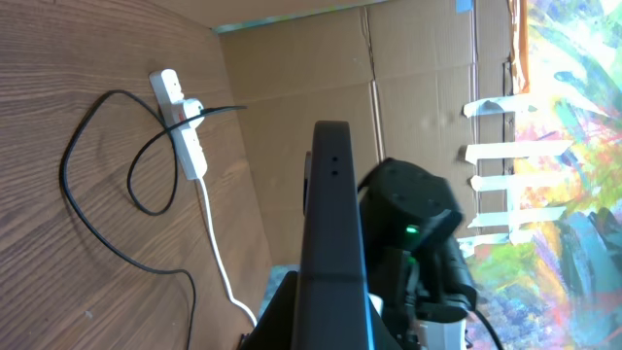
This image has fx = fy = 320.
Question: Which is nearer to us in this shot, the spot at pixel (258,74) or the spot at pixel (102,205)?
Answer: Closer: the spot at pixel (102,205)

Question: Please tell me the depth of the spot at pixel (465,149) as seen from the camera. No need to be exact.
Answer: 1032 millimeters from the camera.

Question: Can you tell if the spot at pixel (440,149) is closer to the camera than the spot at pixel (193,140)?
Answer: no

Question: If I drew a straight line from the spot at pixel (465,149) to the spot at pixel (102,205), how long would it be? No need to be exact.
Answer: That's roughly 1005 millimeters.

